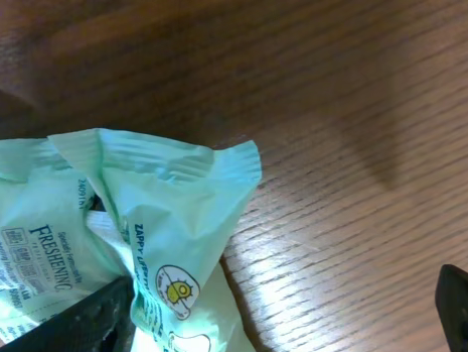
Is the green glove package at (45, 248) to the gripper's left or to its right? For the green glove package at (45, 248), it's left.
